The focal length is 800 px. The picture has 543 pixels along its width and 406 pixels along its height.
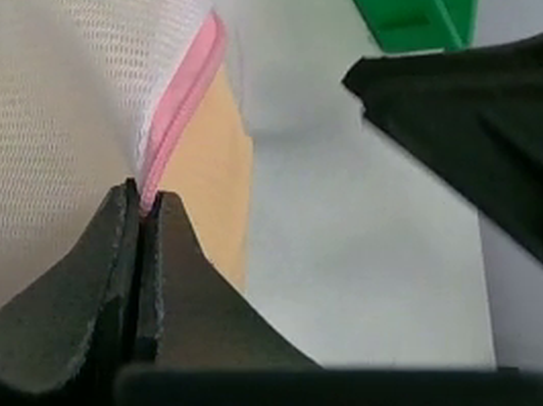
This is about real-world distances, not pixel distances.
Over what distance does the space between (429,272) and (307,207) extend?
0.21 m

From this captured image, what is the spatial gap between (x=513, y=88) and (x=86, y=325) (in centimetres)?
19.9

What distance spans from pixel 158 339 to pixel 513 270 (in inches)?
31.09

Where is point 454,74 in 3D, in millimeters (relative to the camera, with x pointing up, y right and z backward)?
(42, 59, -265)

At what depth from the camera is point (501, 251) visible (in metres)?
0.83

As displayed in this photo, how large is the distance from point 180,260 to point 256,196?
34.3cm

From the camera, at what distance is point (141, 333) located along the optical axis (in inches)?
3.35

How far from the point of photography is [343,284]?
0.54 m

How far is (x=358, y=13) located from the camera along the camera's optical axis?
1.938 feet

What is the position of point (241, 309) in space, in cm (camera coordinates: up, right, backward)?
(-1.2, -0.4, -9.2)

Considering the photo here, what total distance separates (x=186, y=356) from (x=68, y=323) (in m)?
0.02

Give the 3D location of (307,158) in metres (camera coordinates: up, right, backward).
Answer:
(0.029, 0.021, -0.506)

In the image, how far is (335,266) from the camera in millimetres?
528

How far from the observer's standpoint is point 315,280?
1.647ft

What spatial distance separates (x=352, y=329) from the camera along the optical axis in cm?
54.1

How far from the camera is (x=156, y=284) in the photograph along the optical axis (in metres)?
0.10

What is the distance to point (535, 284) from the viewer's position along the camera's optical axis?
32.34 inches

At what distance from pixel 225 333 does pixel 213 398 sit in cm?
5.1
